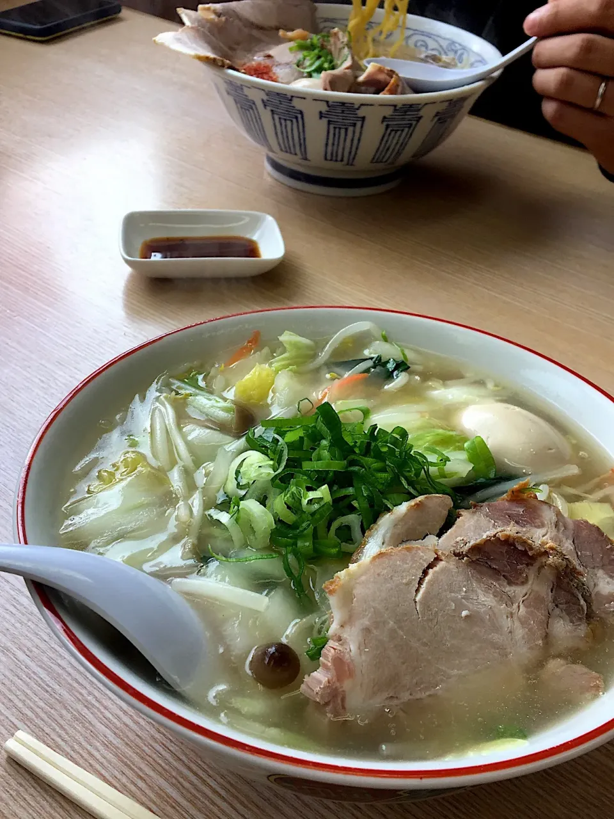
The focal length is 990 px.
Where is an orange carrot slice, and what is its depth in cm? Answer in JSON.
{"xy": [339, 388], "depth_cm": 45.0}
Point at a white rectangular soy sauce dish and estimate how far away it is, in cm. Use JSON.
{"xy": [199, 228], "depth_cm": 58.1}
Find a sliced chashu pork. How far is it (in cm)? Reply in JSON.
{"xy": [441, 612], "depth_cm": 32.9}
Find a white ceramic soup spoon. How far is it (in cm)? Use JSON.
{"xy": [446, 76], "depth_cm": 61.7}
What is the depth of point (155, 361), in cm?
42.2
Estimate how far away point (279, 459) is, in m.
0.378
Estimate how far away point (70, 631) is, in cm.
30.8
